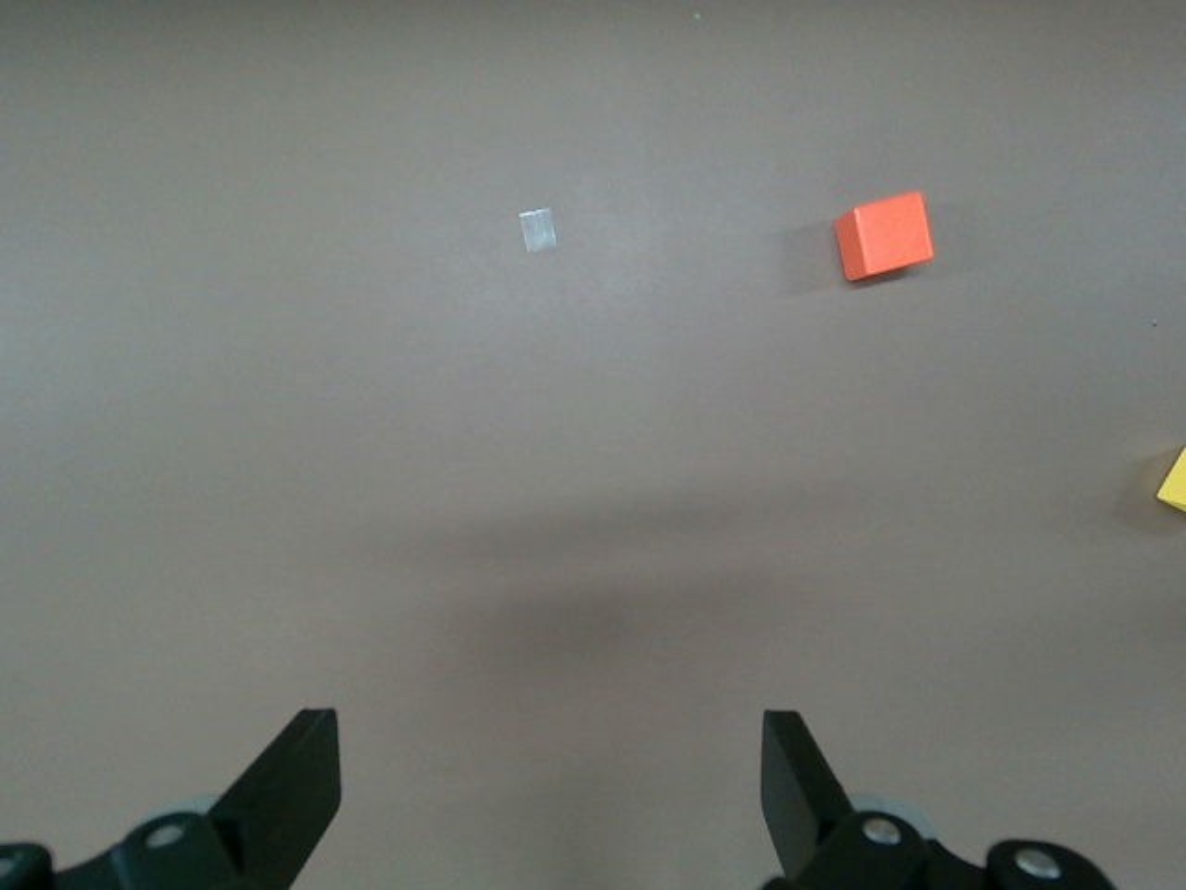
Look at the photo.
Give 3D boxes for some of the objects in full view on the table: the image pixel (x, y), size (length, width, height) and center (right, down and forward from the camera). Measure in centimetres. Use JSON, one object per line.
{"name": "orange block", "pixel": [894, 232], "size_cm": [5.5, 5.0, 4.2], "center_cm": [21.4, -15.4, 53.3]}

